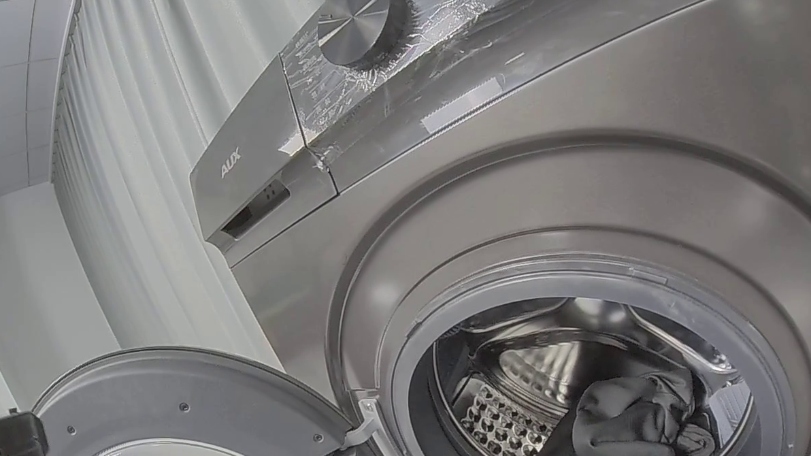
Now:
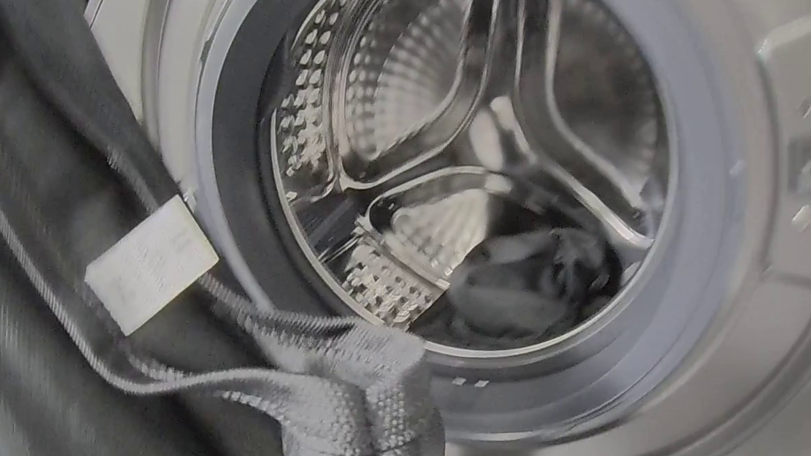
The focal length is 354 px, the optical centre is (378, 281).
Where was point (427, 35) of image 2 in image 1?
hidden
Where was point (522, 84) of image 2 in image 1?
hidden
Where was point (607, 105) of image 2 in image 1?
hidden
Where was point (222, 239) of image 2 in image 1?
[405, 440]
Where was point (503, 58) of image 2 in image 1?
hidden
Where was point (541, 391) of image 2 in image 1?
out of view
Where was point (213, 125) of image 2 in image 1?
[413, 374]
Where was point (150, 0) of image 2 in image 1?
[343, 265]
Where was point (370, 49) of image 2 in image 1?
hidden
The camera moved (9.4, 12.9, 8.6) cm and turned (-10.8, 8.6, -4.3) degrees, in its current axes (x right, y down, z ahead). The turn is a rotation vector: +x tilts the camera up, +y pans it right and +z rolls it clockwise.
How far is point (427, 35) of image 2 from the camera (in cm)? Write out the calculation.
Match in image 1: hidden, so can't triangulate
Depth ≈ 38.6 cm
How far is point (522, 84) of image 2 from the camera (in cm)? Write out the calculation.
Match in image 1: hidden, so can't triangulate
Depth ≈ 34.7 cm
